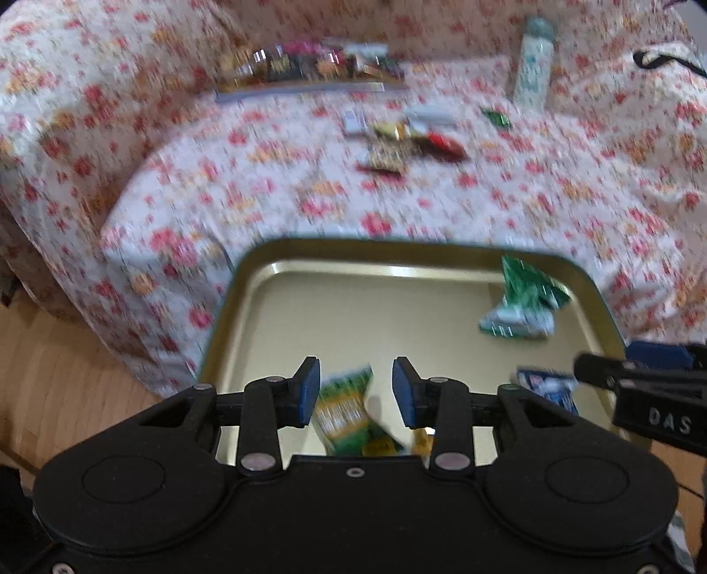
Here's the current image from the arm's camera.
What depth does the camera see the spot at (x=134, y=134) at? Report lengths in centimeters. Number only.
34.3
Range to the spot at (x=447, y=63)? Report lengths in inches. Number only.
21.1
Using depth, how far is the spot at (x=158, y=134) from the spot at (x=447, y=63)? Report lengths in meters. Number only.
0.553
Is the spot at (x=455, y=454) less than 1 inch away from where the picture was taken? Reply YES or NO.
NO
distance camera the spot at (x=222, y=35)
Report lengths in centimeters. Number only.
44.5
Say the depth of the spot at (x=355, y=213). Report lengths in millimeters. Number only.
290
